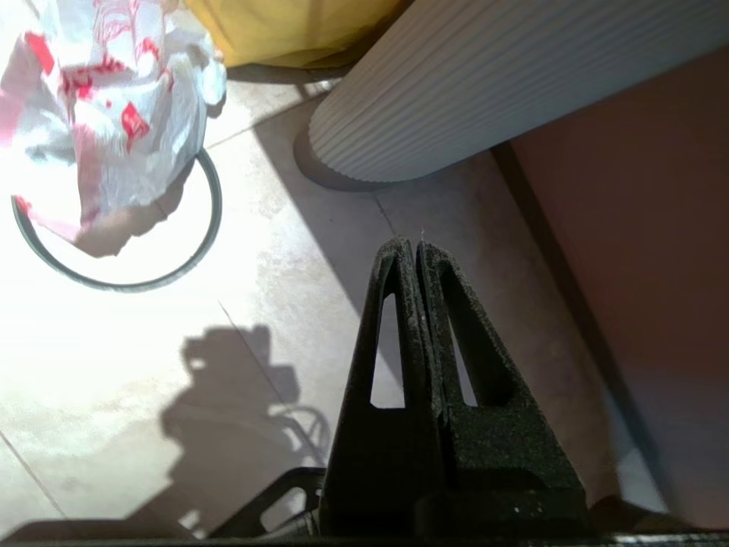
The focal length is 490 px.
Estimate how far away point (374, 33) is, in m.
0.72
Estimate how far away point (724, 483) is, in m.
0.85
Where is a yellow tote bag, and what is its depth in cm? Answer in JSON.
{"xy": [283, 33], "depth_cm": 63.1}
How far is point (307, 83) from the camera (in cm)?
79.5
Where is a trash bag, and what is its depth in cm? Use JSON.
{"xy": [112, 86], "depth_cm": 37.6}
